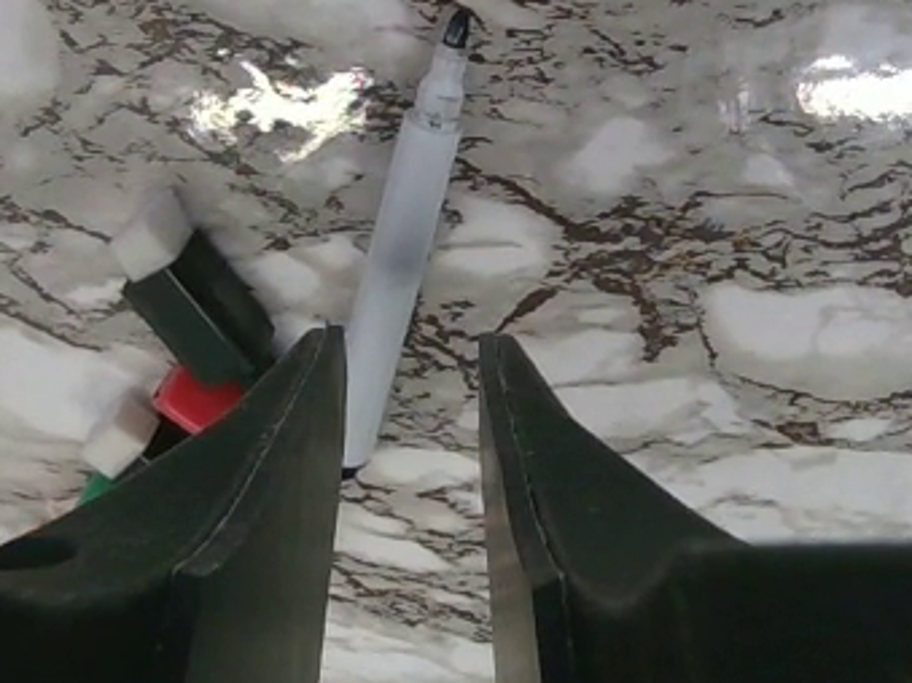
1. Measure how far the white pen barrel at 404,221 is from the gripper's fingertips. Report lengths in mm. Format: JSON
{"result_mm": 24}
